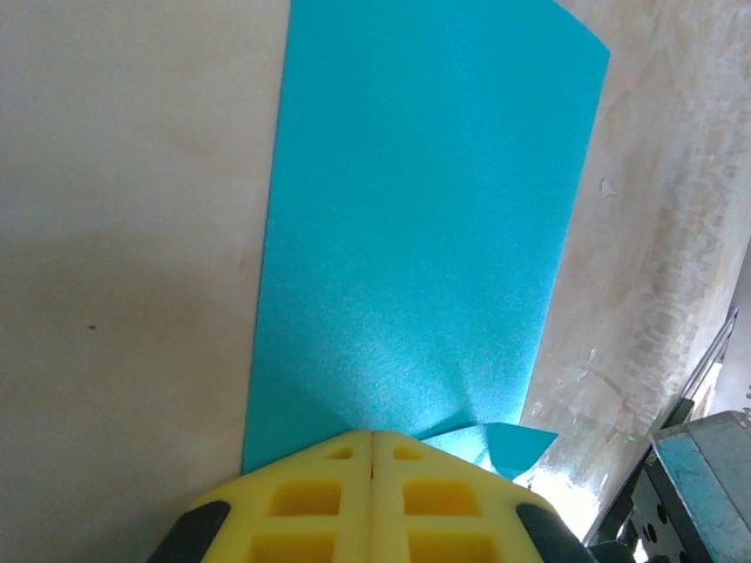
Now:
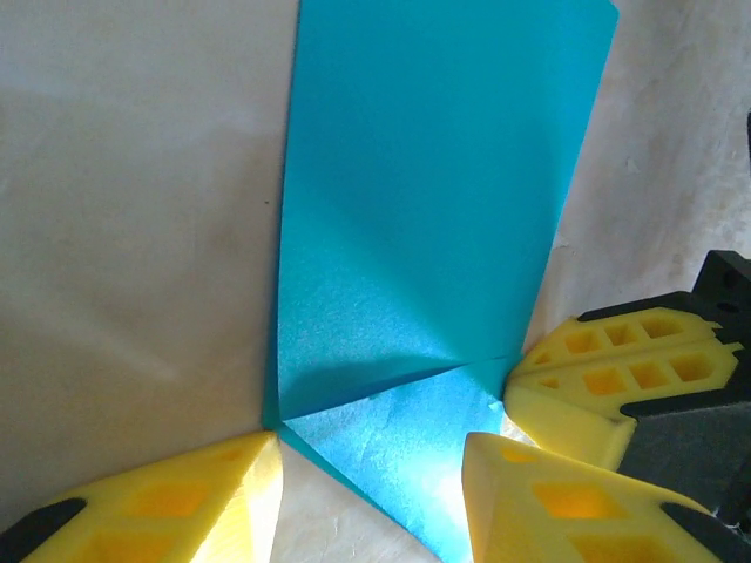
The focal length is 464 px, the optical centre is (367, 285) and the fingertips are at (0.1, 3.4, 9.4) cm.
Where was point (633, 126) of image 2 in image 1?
[606, 142]
